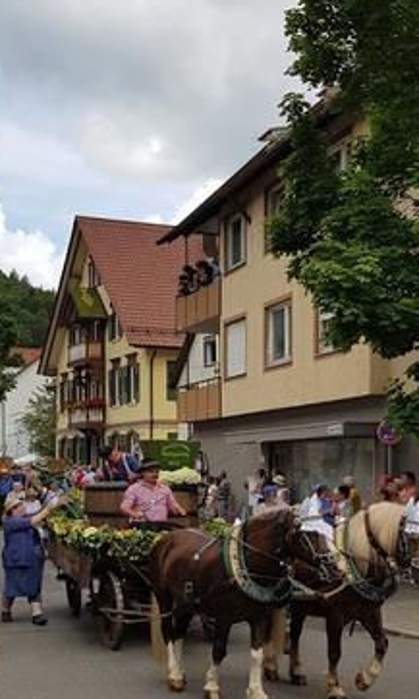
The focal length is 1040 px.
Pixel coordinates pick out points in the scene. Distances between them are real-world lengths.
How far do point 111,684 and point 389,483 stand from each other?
6.70 m

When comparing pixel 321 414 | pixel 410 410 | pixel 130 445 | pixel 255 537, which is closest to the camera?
pixel 255 537

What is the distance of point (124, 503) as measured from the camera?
1209 cm

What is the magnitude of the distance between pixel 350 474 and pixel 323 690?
15.8 m

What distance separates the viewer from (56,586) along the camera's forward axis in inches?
745

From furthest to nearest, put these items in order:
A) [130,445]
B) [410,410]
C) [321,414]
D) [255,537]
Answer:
1. [130,445]
2. [321,414]
3. [410,410]
4. [255,537]

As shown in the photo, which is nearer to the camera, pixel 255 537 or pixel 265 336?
pixel 255 537

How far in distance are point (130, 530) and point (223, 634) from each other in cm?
274

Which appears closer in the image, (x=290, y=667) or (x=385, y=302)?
(x=290, y=667)

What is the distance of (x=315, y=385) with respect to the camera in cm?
2518

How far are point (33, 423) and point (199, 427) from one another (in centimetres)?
3312

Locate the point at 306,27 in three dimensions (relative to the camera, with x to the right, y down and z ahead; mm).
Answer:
(1497, -4905, 16688)

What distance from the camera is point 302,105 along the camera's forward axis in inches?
686

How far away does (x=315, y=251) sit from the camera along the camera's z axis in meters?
16.3

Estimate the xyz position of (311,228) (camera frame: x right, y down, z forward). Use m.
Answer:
(1.73, -2.01, 17.84)

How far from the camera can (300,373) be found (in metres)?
26.1

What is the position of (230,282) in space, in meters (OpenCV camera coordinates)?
(0.63, -1.92, 31.03)

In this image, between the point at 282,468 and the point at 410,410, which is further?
the point at 282,468

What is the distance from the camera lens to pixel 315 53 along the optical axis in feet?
54.6

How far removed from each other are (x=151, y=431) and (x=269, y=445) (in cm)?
1732

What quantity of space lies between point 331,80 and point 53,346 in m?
46.0

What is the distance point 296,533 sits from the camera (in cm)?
897

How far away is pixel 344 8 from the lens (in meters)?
16.1
